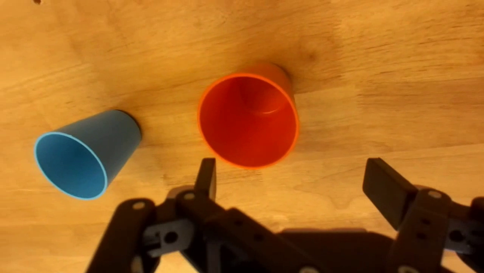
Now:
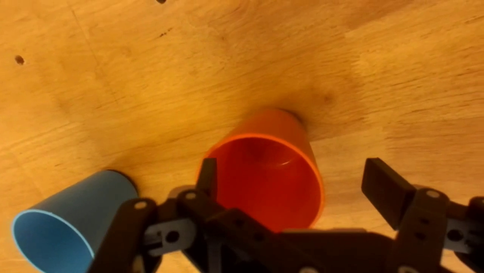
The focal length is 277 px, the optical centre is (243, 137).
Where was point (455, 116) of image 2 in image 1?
[415, 79]
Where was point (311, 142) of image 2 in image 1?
[295, 95]
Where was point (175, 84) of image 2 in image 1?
[180, 34]
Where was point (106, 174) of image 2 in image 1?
[114, 113]
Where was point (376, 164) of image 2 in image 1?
on the gripper
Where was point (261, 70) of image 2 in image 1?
[257, 26]
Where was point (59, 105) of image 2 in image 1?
[72, 46]
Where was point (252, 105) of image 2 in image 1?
[247, 58]
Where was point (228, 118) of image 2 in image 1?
[225, 68]
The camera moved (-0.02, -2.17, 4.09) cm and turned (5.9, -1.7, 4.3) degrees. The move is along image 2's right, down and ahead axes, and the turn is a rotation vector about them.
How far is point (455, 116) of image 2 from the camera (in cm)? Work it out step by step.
Same point in image 1: (415, 79)
Lens distortion: small
Without the rotation = (415, 79) rotated by (-5.9, 1.7, -4.3) degrees = (419, 94)
Disparity in x = 419 − 455 = -36 px
Pixels from centre = 419 − 243 = 176 px
Depth = (focal length × move right − pixels from centre × move ahead) ÷ disparity = (277 × (-0.02) − 176 × 4.09) ÷ (-36) = (-5.54 − 719.84) ÷ (-36) = -725.38 ÷ (-36) = 20.1 cm
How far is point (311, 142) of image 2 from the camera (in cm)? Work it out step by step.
Same point in image 1: (295, 95)
Lens distortion: small
Without the rotation = (295, 95) rotated by (-5.9, 1.7, -4.3) degrees = (301, 120)
Disparity in y = 120 − 142 = -22 px
Pixels from centre = 120 − 137 = -17 px
Depth = (focal length × move down − pixels from centre × move ahead) ÷ disparity = (277 × (-2.17) − (-17) × 4.09) ÷ (-22) = (-601.09 − (-69.53)) ÷ (-22) = -531.56 ÷ (-22) = 24.2 cm
